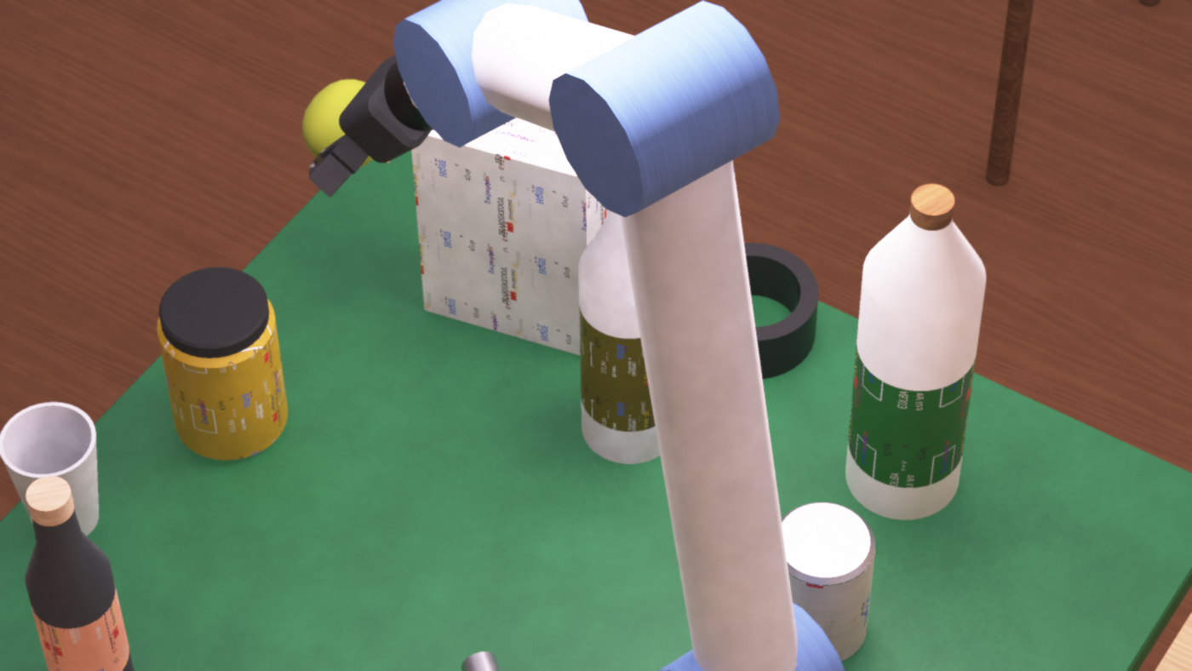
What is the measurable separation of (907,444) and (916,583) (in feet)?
0.365

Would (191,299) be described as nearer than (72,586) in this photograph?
No

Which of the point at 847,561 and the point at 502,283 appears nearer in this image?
the point at 847,561

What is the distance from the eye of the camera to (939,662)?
218.7 centimetres

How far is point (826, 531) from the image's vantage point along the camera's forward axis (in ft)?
6.986

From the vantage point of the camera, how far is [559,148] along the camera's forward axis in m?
2.243

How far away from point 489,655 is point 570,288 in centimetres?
31.9

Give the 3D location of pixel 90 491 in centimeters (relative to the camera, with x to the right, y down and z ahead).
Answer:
(-38.1, 11.8, 223.5)

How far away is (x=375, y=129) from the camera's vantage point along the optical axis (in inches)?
80.34

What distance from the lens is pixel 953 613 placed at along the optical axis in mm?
2216

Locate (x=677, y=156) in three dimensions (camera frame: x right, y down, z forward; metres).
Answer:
(0.046, -0.101, 1.672)

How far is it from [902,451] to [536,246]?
329mm

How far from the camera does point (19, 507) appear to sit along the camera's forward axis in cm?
228.9

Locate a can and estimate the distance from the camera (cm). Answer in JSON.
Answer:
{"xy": [831, 570], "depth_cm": 210.7}

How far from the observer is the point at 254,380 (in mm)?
2253

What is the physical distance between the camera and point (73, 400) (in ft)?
10.935

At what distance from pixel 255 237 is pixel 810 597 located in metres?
1.514

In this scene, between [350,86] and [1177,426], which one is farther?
[1177,426]
